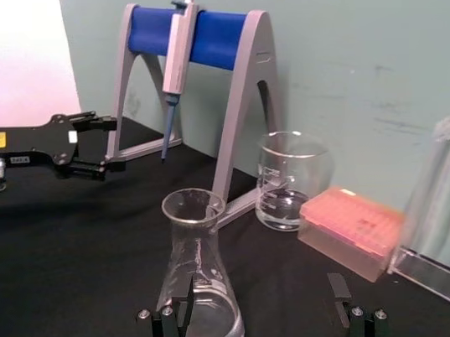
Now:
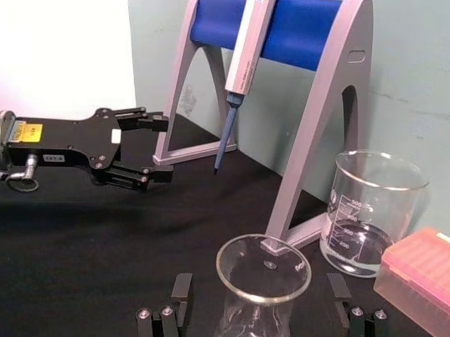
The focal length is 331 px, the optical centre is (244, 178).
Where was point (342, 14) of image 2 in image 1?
[247, 25]
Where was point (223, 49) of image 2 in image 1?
[159, 57]
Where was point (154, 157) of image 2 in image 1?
[106, 156]
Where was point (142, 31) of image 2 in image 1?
[79, 40]
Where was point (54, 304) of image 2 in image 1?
[35, 281]
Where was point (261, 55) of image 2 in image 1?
[190, 60]
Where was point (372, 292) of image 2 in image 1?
[298, 240]
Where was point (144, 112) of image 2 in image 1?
[94, 115]
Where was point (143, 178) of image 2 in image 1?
[101, 169]
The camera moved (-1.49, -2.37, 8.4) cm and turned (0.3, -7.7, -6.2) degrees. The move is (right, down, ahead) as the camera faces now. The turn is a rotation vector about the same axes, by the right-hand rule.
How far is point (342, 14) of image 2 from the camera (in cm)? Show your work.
Same point in image 1: (247, 25)
Lens distortion: small
Without the rotation = (247, 25) rotated by (-0.3, 7.7, 6.2) degrees = (308, 29)
Parallax in x = 308 − 342 = -34 px
Pixels from centre = 308 − 244 = 64 px
Depth = (focal length × move right − pixels from centre × move ahead) / parallax = (331 × (-1.49) − 64 × 8.4) / (-34) = (-493.19 − 537.6) / (-34) = -1030.79 / (-34) = 30.3 cm
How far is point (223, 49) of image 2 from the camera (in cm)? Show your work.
Same point in image 1: (159, 57)
Lens distortion: small
Without the rotation = (159, 57) rotated by (-0.3, 7.7, 6.2) degrees = (218, 56)
Parallax in y = 56 − 49 = 7 px, too small to triangulate
Estimated depth ≈ 60.6 cm
